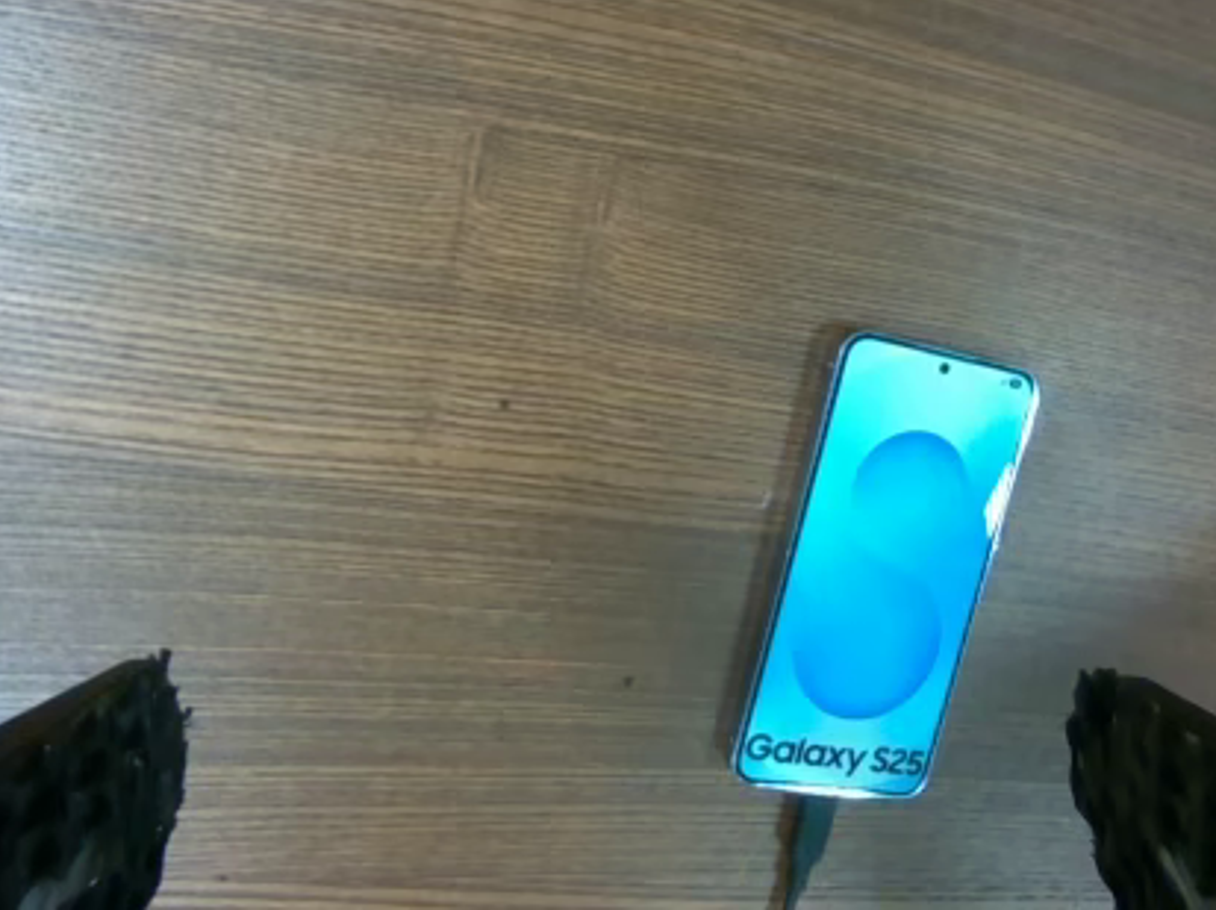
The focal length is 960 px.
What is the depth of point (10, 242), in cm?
23.1
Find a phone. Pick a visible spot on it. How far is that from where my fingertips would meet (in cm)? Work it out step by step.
Where the fingertips would meet: pixel (636, 721), depth ≈ 9.5 cm
Phone: pixel (923, 437), depth ≈ 29.5 cm
Ahead = object depth - fingertip depth = 29.5 - 9.5 = 20.0 cm
Right of the fingertips ≈ 8.6 cm
Down from the fingertips ≈ -1.7 cm
Total distance = √(ahead² + right² + down²) = √(20.0² + 8.6² + (-1.7)²) = 21.8 cm
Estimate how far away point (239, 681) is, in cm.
26.1
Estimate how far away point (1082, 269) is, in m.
0.31
